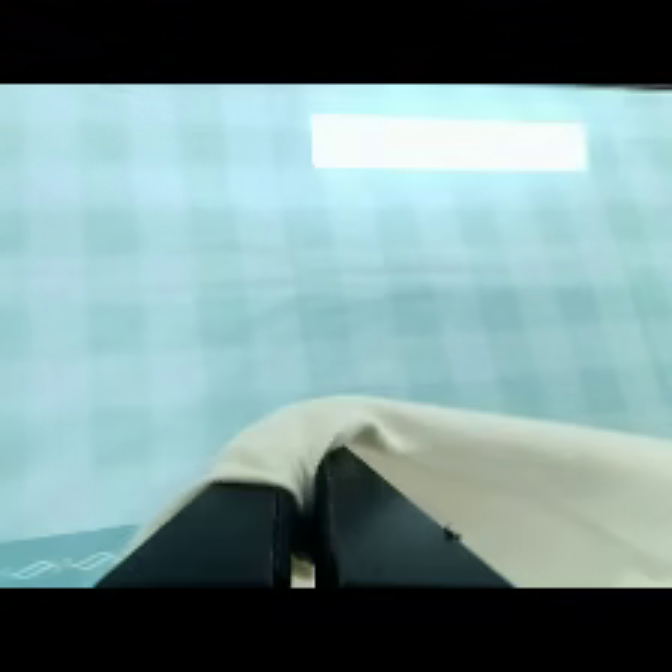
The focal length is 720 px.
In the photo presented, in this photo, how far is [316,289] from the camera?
21.80 inches

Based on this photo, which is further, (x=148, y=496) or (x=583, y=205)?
(x=583, y=205)

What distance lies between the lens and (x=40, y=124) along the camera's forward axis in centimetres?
53.1

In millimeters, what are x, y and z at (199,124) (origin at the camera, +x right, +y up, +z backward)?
(-90, 177, -570)

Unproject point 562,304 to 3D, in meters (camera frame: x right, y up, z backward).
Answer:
(0.212, 0.037, -0.614)

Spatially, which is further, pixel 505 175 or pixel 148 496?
pixel 505 175

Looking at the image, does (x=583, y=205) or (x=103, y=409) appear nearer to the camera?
(x=103, y=409)

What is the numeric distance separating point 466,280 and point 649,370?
0.591 feet

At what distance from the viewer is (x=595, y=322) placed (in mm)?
620

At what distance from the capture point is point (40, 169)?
0.519 meters

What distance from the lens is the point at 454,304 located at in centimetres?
58.3

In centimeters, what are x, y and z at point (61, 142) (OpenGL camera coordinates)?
(-18.6, 15.1, -53.1)

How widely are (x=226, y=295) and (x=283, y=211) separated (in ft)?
0.288

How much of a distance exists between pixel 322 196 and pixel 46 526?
32.1cm

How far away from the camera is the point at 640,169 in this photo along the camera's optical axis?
0.691m

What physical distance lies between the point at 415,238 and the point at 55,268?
28.2 cm

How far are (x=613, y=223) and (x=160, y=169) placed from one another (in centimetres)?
40.8

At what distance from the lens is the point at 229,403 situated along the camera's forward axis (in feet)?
1.654

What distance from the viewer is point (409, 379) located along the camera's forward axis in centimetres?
54.9

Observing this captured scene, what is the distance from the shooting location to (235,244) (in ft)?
1.791

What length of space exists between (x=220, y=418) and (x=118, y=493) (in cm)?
8.4
